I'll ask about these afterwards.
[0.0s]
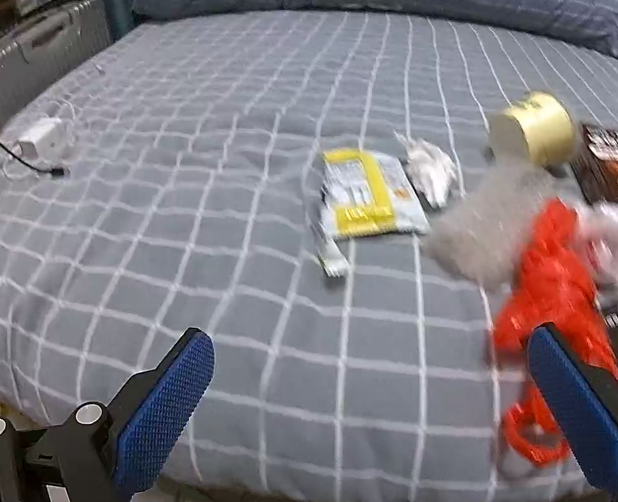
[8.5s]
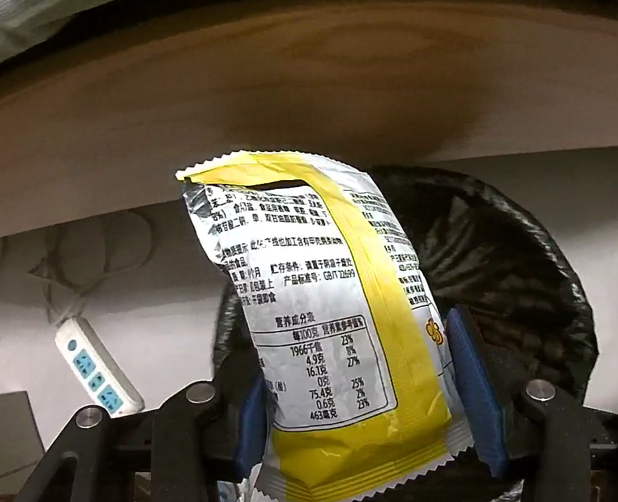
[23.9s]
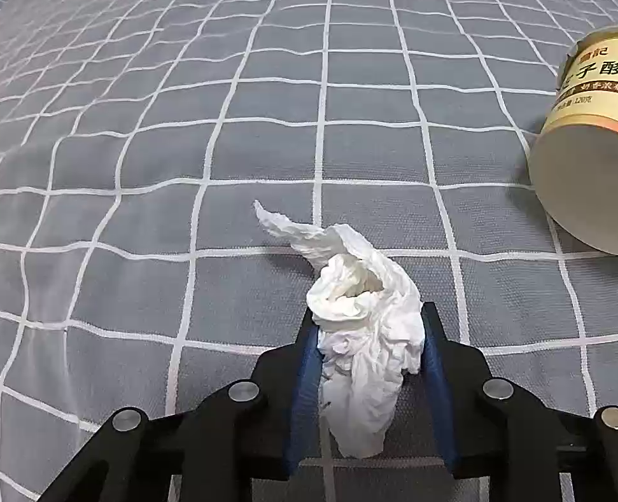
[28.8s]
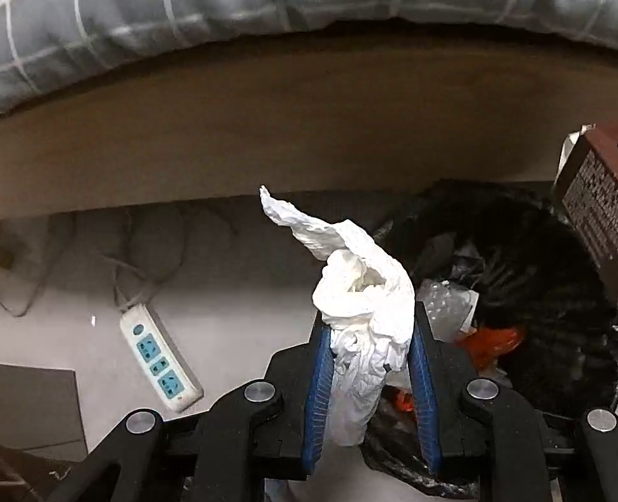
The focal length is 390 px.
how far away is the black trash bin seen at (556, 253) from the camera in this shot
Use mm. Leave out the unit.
335
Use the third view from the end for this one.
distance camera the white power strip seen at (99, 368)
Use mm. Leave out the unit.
492
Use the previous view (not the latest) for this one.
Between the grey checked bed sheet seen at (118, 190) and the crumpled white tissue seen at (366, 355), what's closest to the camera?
crumpled white tissue
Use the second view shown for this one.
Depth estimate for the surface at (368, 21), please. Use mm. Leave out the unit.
126
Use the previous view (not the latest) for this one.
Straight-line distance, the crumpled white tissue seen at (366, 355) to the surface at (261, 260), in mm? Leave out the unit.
57
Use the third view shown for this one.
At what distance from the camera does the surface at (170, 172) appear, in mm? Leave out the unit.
170
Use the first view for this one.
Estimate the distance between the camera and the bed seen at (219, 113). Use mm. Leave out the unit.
464
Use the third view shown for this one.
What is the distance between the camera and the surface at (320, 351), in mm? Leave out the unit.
105
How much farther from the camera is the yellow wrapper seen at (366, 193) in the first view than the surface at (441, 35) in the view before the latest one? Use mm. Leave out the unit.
87
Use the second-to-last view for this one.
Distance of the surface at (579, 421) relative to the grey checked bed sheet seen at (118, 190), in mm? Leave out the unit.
193
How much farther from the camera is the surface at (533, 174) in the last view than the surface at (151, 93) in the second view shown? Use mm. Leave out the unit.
161
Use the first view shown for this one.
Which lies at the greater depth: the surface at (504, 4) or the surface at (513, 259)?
surface at (504, 4)
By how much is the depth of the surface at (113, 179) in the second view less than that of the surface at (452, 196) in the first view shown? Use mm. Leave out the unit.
102
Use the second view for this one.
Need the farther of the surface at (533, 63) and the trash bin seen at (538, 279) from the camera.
trash bin seen at (538, 279)
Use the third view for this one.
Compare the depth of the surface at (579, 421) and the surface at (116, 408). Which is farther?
surface at (116, 408)
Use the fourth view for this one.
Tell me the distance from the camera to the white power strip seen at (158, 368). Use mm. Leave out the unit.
541
